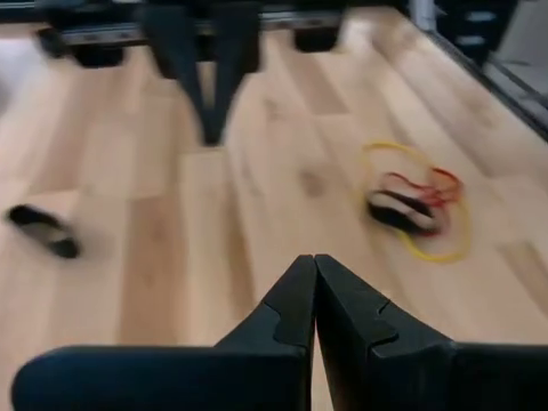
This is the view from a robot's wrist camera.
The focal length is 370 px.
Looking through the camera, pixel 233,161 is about 0.337 metres away.
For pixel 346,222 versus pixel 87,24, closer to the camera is pixel 87,24.
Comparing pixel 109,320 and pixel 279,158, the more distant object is pixel 279,158.
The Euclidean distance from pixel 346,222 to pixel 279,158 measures 0.093 metres.
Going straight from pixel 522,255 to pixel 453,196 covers 0.068 metres.
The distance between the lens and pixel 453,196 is 0.308 metres.
